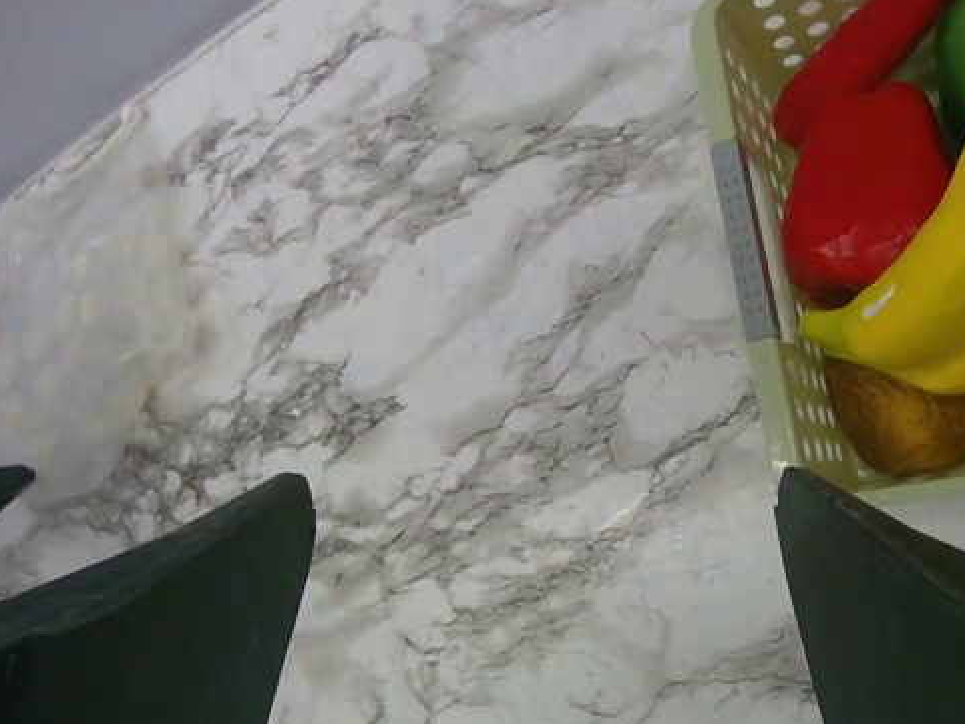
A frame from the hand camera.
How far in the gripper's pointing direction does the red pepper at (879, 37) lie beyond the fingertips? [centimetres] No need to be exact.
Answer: 22 cm.
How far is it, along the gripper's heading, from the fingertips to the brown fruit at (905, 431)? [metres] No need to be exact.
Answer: It's 0.09 m.
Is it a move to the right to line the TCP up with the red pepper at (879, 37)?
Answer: yep
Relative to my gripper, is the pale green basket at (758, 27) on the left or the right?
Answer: Right, judging by the image.
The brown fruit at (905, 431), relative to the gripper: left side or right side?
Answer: Hmm, right.
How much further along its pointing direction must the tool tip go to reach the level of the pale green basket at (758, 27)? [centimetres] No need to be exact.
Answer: That'd be 24 cm.
